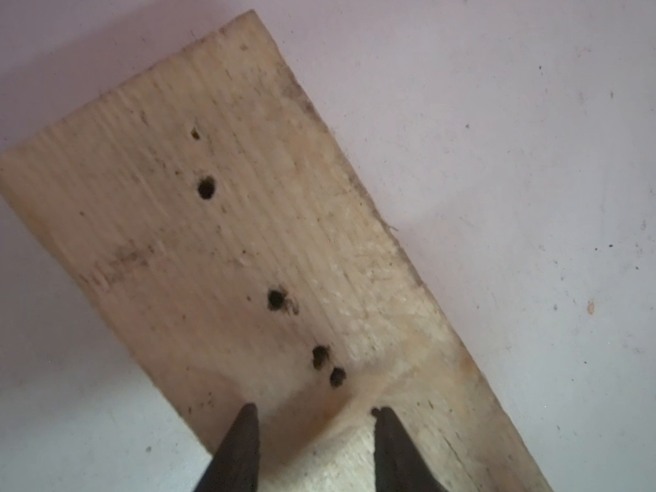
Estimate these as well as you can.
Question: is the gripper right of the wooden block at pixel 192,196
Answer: yes

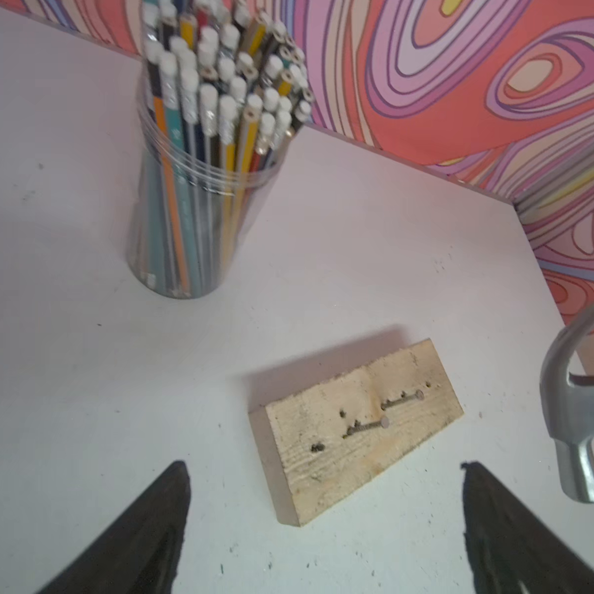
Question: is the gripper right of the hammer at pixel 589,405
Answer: no

